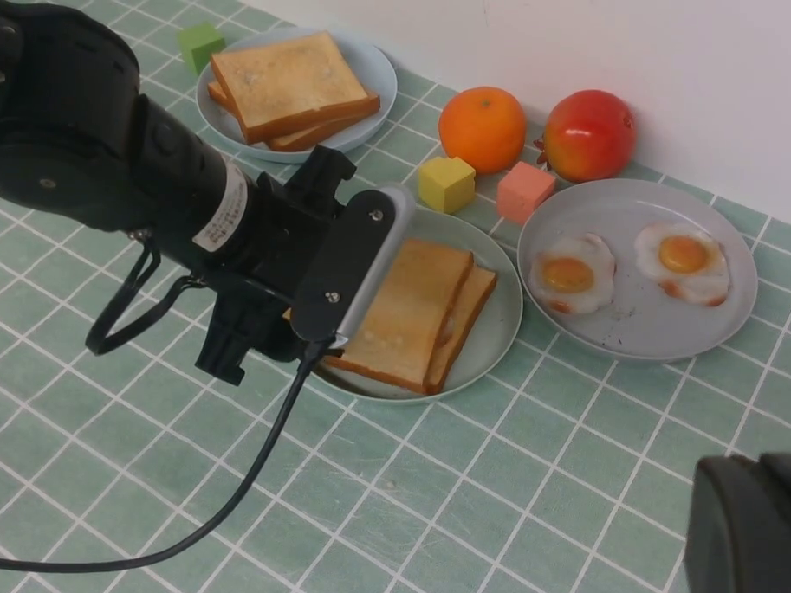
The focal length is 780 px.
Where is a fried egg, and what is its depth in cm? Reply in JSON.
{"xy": [573, 267], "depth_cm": 62.5}
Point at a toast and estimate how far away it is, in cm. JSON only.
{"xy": [292, 87], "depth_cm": 71.4}
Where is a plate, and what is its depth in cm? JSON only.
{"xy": [650, 327], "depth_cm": 59.9}
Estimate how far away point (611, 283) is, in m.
0.620
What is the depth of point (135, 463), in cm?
53.3
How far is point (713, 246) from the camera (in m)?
0.643
